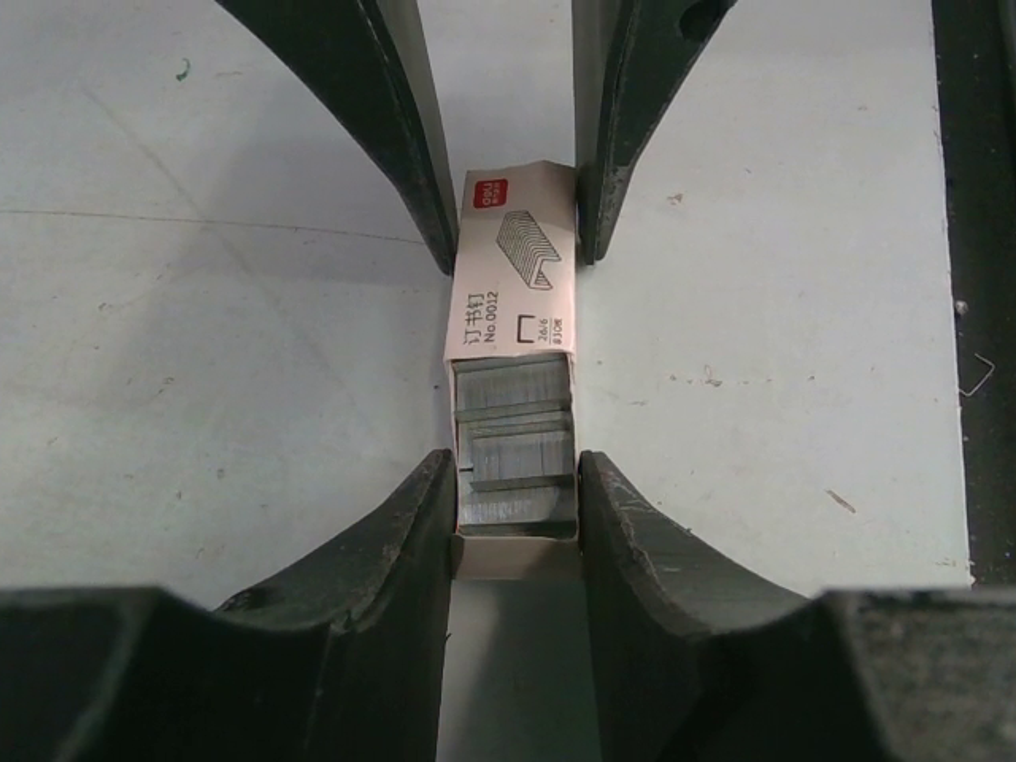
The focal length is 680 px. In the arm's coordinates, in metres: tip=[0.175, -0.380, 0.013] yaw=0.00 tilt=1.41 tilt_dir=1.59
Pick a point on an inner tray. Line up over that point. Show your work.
Inner tray: at (513, 548)
Spot straight below the gripper: (518, 464)
Error right in the picture: about -0.001 m
Error up in the picture: about -0.018 m
Picture right, in the arm's axes = (cos(yaw), sin(yaw)) = (cos(0.00), sin(0.00)) = (1.000, 0.000)
Picture up, in the arm's axes = (-sin(yaw), cos(yaw)) = (0.000, 1.000)
Move = error right * picture right + error up * picture up = -0.001 * (1.000, 0.000) + (-0.018) * (0.000, 1.000) = (-0.001, -0.018) m
Goal = tip + move = (0.175, -0.380) + (-0.001, -0.018) = (0.174, -0.398) m
Distance to move = sqrt((-0.001)^2 + (-0.018)^2) = 0.018 m
Lined up already (within 0.02 m)? 0.018 < 0.02, so yes
